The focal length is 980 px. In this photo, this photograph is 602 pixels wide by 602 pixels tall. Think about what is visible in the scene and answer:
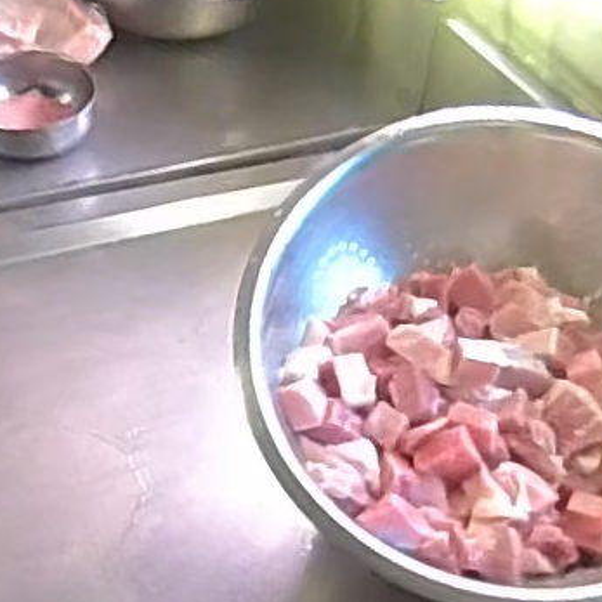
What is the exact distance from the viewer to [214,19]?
1.290 meters

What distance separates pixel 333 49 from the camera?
4.301ft

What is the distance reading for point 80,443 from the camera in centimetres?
82.7

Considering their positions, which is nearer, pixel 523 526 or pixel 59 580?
pixel 523 526

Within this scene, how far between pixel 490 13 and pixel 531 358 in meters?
0.522

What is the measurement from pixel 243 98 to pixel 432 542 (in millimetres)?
831

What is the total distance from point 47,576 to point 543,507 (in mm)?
364

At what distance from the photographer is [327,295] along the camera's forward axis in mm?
766

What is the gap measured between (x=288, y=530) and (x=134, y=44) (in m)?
0.764

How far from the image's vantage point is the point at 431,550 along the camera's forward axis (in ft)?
2.108

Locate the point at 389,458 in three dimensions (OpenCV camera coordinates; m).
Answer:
(0.062, 0.110, 0.684)

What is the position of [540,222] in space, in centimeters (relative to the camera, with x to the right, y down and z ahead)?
(18.3, -6.0, 74.1)

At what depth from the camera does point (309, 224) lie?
2.426 ft

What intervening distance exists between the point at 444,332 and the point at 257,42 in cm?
70.5

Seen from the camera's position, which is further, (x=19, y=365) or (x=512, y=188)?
(x=19, y=365)

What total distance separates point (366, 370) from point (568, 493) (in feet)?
0.539

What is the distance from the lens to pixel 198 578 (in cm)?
73.1

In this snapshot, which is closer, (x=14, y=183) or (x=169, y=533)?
(x=169, y=533)

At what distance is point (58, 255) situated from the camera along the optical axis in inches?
40.76

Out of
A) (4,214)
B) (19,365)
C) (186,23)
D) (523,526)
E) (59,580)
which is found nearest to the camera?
(523,526)

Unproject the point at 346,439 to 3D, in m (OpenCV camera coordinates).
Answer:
(0.031, 0.096, 0.680)

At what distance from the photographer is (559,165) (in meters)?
0.721

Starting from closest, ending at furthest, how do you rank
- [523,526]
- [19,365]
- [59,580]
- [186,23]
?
[523,526] < [59,580] < [19,365] < [186,23]
